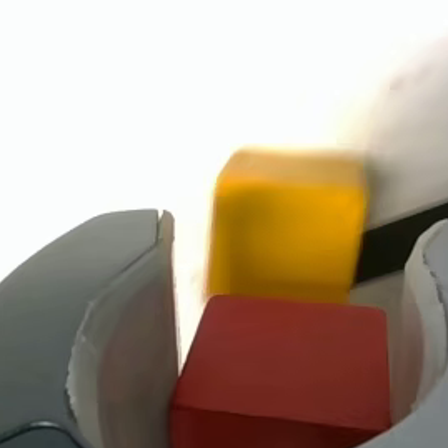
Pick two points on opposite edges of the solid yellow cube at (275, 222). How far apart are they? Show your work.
Physical span ≈ 4.0 cm
Edge pixels: (213, 218), (361, 229)
Span in the image = √((361 − 213)² + (229 − 218)²) = 148 px
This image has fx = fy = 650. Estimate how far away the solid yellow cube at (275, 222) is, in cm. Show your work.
Depth = focal length × physical span ÷ span in the image = 650 × 4.0 ÷ 148 = 17.6 cm
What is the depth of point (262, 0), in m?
0.193
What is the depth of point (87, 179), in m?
0.228
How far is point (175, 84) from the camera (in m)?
0.208
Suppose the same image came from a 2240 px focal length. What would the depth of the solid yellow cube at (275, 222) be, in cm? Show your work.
Depth = focal length × physical span ÷ span in the image = 2240 × 4.0 ÷ 148 = 60.5 cm
